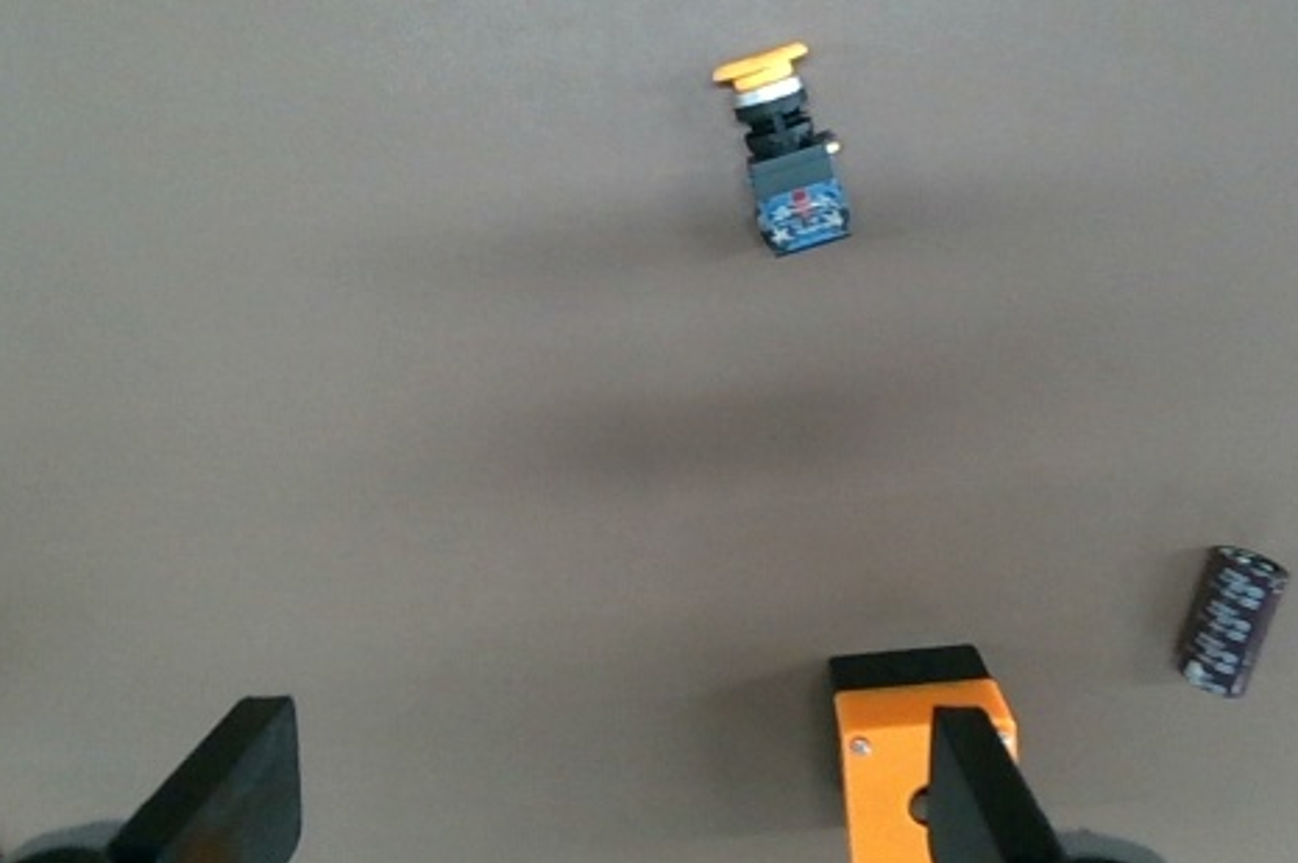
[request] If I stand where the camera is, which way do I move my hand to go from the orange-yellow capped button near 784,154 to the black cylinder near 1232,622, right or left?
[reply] Right
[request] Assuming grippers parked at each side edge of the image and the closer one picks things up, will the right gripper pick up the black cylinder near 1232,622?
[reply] Yes
